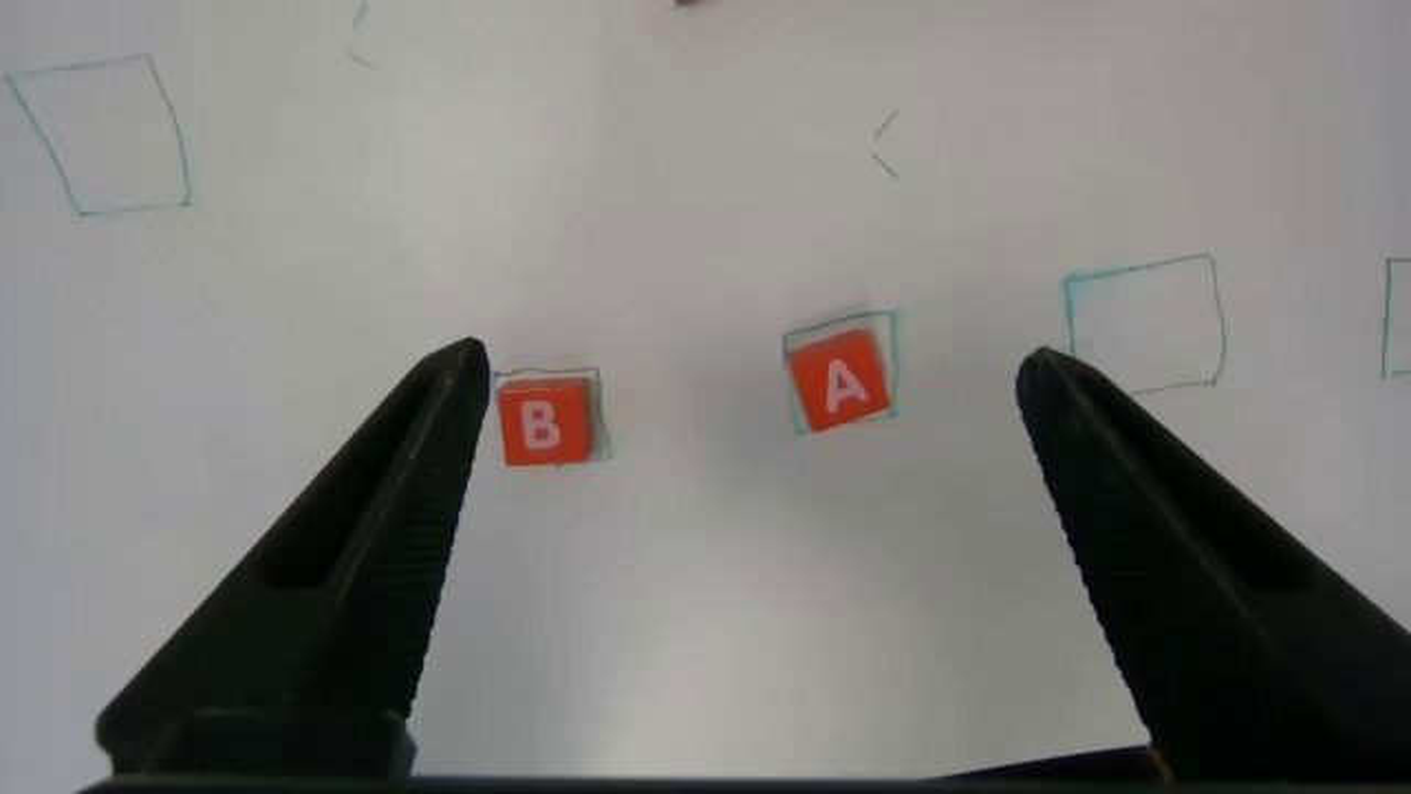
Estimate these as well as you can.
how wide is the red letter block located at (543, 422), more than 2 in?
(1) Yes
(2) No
2
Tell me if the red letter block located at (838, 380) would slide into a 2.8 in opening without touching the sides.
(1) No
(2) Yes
2
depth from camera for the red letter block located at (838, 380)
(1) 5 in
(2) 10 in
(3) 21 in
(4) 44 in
2
